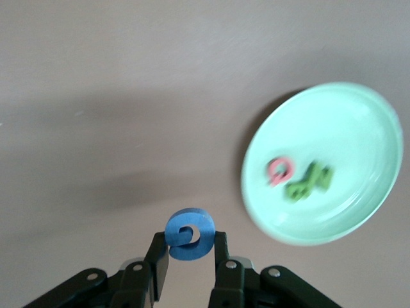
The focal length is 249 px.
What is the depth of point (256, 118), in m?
0.285
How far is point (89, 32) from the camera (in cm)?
23.9
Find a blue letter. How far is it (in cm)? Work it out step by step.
Position in the image: (188, 234)
Endpoints: (190, 208), (190, 260)
Apparent span = 260 - 208 = 52 px
Actual span ~ 3.2 cm
Depth = focal length * actual span / apparent span = 249 * 3.2 / 52 = 15.3 cm
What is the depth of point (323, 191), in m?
0.320
